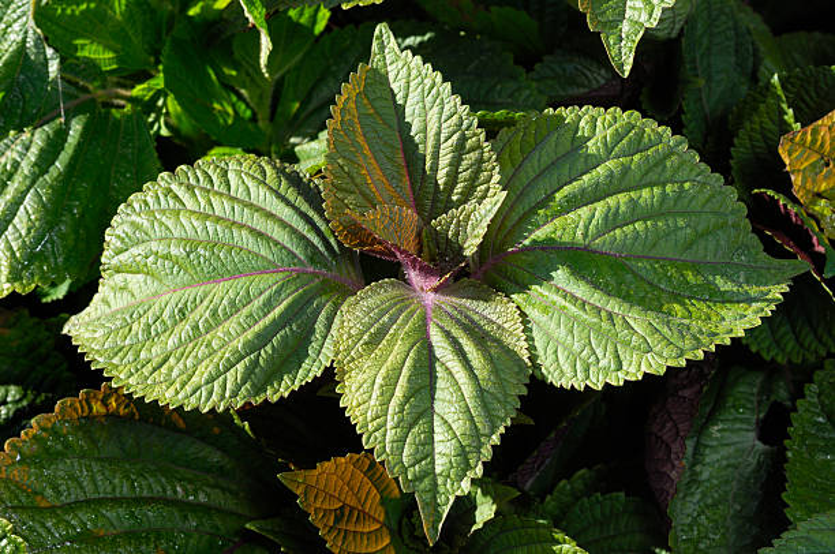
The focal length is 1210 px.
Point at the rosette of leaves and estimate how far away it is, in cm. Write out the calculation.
Pixel: (464, 249)
Edges: (71, 319), (802, 265)
Apparent size = √((802 − 71)² + (319 − 265)²) = 733 px
Physical size ≈ 18.5 cm
Depth = focal length × physical size / apparent size = 1210 × 18.5 / 733 = 30.5 cm
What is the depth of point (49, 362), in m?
0.363
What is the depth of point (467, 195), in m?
0.313
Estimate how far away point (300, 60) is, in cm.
39.1
